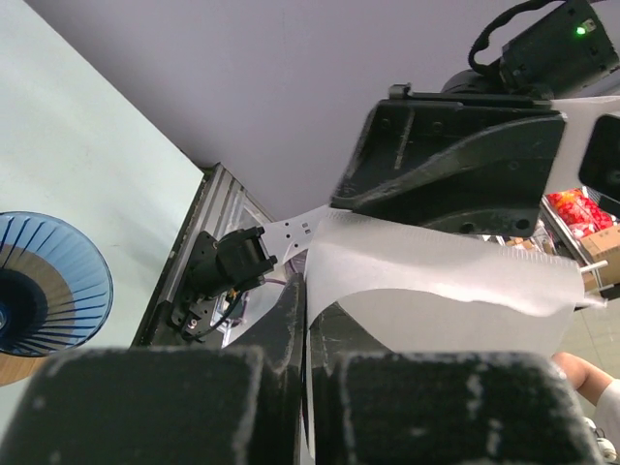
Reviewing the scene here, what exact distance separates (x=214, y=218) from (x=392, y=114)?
573 millimetres

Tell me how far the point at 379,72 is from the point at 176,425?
2.461ft

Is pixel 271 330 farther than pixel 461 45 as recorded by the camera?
No

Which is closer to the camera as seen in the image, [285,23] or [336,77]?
[285,23]

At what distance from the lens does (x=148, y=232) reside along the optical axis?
23.07 inches

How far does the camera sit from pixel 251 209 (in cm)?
87.3

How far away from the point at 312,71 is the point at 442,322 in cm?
65.8

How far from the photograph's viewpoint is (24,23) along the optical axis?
0.56m

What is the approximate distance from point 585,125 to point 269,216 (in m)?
0.77

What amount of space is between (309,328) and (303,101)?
27.70 inches

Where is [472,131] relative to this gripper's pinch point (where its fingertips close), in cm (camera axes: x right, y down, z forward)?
(8.8, -7.4, 5.4)

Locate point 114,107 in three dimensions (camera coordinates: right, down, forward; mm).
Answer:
(-338, -218, 638)

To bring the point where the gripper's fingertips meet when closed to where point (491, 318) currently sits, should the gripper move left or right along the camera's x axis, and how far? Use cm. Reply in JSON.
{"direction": "right", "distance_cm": 6.4}

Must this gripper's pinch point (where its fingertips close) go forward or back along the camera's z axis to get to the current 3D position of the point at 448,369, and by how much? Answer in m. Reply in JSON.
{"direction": "back", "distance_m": 0.116}

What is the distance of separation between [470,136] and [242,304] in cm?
56.6

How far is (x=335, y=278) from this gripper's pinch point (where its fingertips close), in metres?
0.02

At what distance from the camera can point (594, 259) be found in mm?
3504

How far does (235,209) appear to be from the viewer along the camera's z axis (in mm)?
818

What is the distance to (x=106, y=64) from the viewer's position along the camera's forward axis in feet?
2.27

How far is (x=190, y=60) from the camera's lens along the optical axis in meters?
0.69

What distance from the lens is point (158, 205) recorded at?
0.63 metres

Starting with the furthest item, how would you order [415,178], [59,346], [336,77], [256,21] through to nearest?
[336,77], [256,21], [59,346], [415,178]

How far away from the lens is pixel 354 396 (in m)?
0.03

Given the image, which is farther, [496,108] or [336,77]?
[336,77]

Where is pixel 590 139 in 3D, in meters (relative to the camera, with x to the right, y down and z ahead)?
(0.153, -0.053, 0.206)

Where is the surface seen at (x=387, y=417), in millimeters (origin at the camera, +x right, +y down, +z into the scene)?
(6, 15, 31)

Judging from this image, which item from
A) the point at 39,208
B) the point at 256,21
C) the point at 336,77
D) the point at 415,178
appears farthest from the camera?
the point at 336,77
